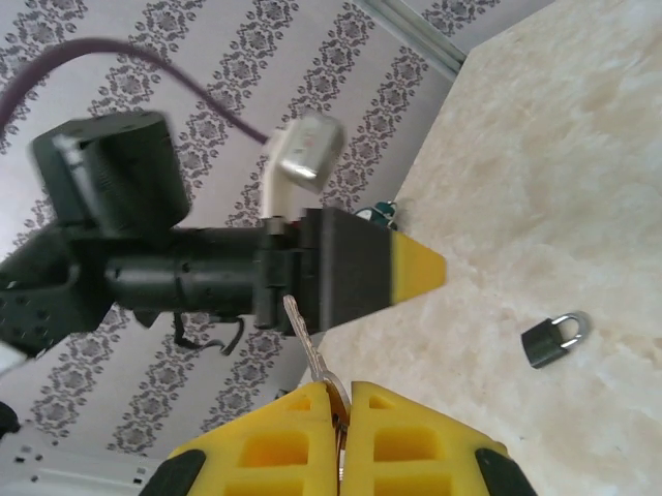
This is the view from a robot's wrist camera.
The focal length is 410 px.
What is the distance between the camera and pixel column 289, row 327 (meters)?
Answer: 0.205 meters
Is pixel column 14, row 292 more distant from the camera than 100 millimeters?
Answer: Yes
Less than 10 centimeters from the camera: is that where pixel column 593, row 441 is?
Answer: No
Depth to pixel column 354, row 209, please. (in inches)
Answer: 31.3 inches
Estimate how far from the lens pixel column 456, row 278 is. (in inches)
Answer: 18.5 inches
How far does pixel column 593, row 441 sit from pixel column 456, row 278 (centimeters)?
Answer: 22.8 centimeters
